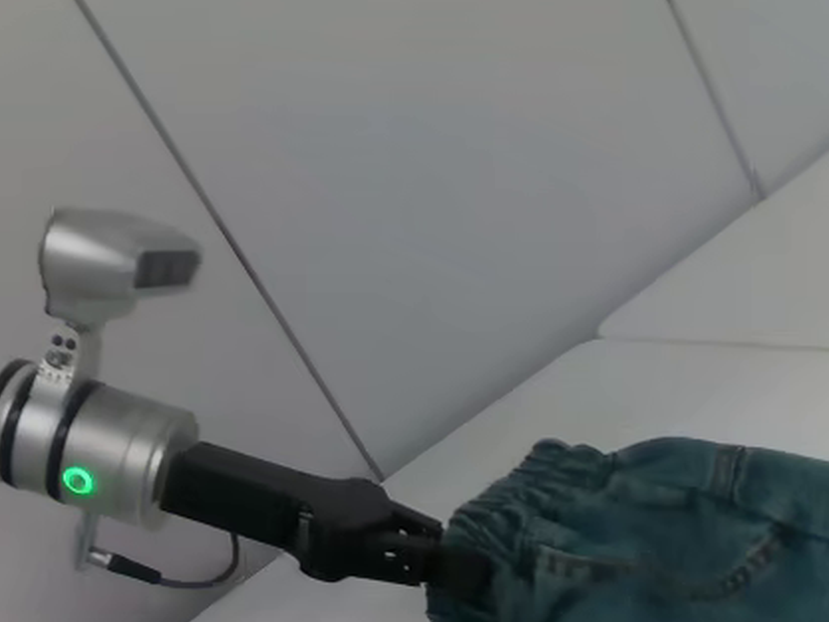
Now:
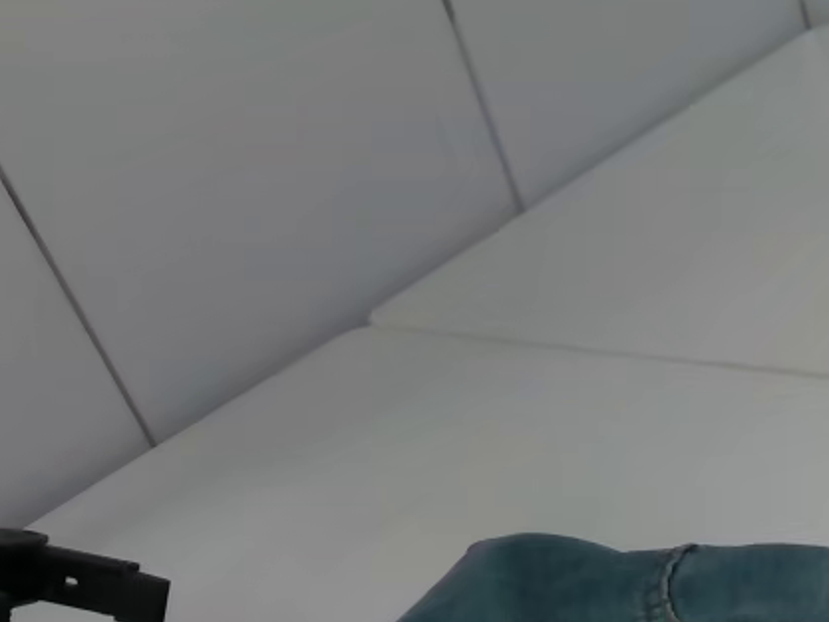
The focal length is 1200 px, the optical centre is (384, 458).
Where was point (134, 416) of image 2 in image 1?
[358, 449]
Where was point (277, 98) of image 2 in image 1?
[489, 108]
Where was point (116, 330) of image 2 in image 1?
[336, 364]
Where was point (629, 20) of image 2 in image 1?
out of view
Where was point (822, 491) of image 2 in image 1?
out of view
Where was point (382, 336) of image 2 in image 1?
[613, 349]
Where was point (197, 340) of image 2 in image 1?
[418, 367]
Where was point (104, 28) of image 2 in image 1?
[310, 58]
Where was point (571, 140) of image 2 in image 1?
[813, 116]
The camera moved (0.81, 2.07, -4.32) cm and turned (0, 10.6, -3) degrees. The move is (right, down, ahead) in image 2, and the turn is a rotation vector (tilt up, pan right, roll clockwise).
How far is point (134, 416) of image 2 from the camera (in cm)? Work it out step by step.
In image 1: (358, 449)
Lens distortion: small
With the camera's turn undone = (358, 449) rotated by (0, -10.6, 3) degrees = (133, 442)
Shift in y = 442 - 416 = 26 px
Pixels from centre = 442 - 458 = -16 px
Depth = (focal length * move down - pixels from centre * move ahead) / shift = (1200 * 2.07 - (-16) * (-4.32)) / 26 = (2484 - 69.12) / 26 = 2414.88 / 26 = 92.9 cm
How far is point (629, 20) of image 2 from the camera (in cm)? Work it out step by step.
In image 1: out of view, so can't triangulate
Estimated depth ~ 108.1 cm
